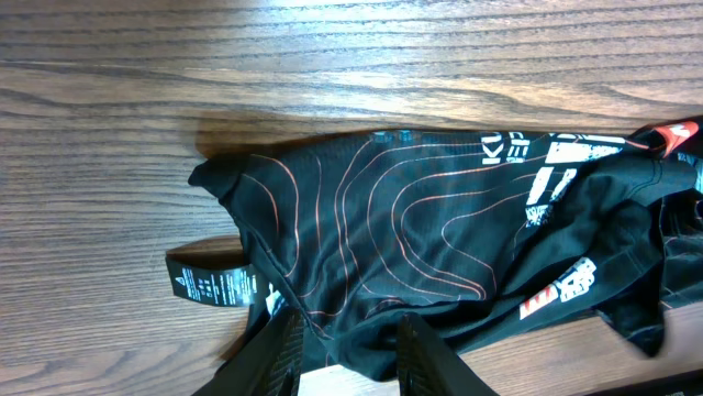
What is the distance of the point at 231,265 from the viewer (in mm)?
191

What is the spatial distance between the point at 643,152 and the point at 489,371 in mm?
229

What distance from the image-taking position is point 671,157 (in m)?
0.21

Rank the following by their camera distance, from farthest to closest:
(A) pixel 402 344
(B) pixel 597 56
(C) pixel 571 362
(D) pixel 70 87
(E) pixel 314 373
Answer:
(C) pixel 571 362 → (E) pixel 314 373 → (B) pixel 597 56 → (D) pixel 70 87 → (A) pixel 402 344

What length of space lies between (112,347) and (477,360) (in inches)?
11.00

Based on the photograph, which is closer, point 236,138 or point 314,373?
point 236,138

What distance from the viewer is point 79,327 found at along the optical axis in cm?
19.0

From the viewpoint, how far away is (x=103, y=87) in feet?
0.43

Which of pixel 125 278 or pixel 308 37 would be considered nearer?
pixel 308 37

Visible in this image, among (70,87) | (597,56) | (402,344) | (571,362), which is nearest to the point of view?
(402,344)

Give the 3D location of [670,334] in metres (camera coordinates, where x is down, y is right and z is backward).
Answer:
(0.148, 0.347, -0.386)

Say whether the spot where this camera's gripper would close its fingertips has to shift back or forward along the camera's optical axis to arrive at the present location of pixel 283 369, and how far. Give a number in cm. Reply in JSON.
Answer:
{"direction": "back", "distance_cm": 1.7}

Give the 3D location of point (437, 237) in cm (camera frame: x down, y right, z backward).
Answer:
(2.1, 4.7, -19.8)

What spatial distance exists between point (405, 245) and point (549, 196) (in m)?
0.10

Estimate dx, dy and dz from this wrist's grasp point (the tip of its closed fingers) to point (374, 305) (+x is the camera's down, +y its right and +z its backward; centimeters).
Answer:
(2.4, 1.3, -10.0)

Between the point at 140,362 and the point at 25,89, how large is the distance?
16.6cm

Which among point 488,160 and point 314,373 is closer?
point 488,160

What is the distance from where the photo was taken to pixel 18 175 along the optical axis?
0.14 metres

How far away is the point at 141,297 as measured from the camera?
0.19m

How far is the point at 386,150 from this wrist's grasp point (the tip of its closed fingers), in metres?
0.09

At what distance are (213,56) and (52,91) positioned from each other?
5.8cm

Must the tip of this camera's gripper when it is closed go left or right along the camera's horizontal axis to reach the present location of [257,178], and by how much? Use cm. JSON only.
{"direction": "left", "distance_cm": 3.9}

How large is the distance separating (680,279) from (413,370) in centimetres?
29.5

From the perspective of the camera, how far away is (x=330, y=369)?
0.880 ft

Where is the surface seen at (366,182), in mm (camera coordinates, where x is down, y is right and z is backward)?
(-8, 7, -171)

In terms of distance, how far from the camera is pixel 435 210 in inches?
7.55

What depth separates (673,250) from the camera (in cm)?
24.4
